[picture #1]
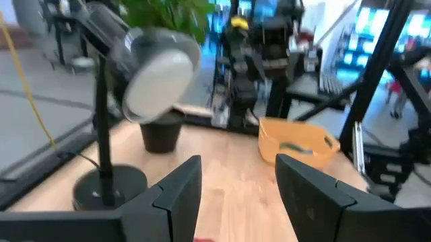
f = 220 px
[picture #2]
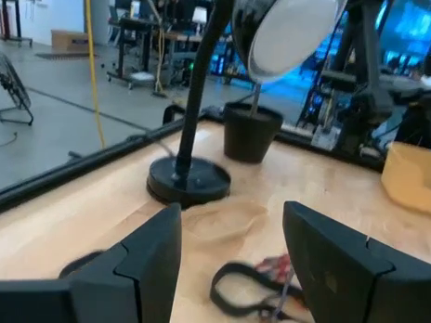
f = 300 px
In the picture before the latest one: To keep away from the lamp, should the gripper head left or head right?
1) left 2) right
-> 2
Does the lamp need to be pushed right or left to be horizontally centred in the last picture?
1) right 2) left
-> 2
